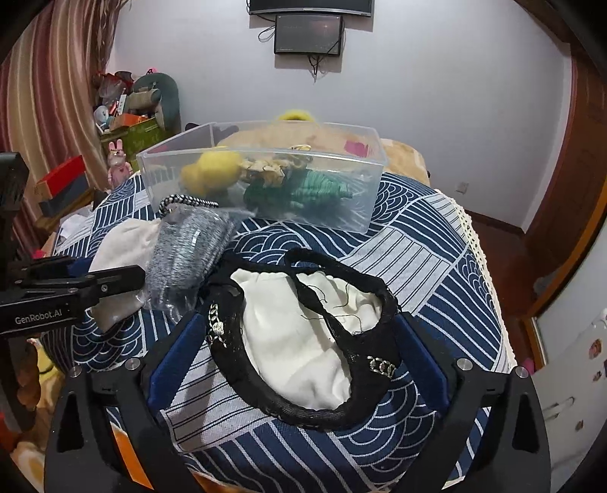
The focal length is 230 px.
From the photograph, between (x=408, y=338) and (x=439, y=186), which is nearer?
(x=408, y=338)

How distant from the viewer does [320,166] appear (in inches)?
6.89

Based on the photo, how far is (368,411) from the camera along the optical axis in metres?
0.09

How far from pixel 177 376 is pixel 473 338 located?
0.17 meters

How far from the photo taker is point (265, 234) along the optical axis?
8.12 inches

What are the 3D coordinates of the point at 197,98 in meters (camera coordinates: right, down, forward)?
(-0.722, -1.114, 1.331)

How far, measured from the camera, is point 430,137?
1241 mm

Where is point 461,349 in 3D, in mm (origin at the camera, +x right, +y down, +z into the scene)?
(106, 63, 115)

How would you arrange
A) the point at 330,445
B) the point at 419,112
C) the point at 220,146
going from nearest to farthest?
the point at 330,445
the point at 220,146
the point at 419,112

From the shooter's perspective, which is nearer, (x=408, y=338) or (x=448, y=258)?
(x=408, y=338)

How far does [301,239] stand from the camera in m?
0.20

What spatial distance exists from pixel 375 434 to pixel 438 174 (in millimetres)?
1762

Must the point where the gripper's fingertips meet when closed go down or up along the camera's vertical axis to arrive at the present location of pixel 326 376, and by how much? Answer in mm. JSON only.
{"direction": "down", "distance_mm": 21}

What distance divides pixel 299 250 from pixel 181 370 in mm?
108

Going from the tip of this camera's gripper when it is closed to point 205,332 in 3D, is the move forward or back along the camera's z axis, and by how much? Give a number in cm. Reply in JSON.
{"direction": "back", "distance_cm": 2.1}

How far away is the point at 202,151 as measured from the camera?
187 mm

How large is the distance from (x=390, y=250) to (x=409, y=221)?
4.1 centimetres

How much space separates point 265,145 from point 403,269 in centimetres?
26.9

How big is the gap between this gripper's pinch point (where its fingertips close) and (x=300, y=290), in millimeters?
15

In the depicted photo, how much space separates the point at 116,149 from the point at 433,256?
1.22 meters

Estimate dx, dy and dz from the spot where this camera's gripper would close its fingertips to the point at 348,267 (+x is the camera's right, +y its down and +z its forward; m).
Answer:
(0.032, -0.027, 0.017)

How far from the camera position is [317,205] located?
20.1cm

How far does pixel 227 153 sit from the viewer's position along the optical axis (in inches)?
7.25

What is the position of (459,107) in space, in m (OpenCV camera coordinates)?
(1.065, -0.941, 1.036)

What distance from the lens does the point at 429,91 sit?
103.6 centimetres

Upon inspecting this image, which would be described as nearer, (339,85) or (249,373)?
(249,373)

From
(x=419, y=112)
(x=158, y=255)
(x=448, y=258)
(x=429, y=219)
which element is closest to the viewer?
(x=158, y=255)
